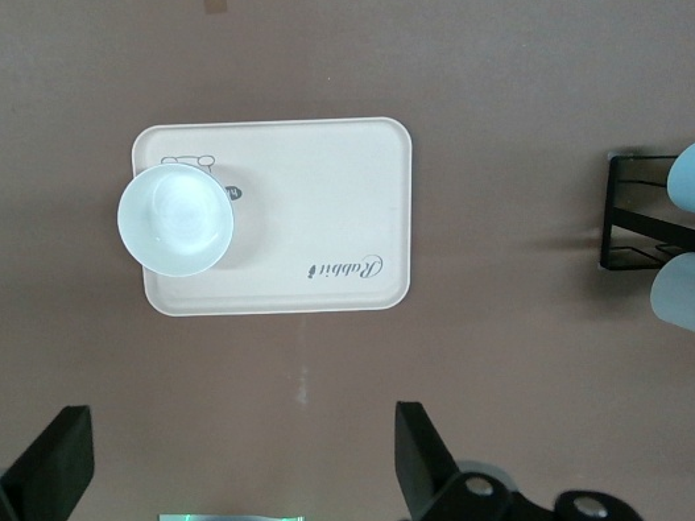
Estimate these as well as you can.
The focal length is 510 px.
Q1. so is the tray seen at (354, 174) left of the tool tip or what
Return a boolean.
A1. False

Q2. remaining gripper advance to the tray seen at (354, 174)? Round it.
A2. 16 inches.

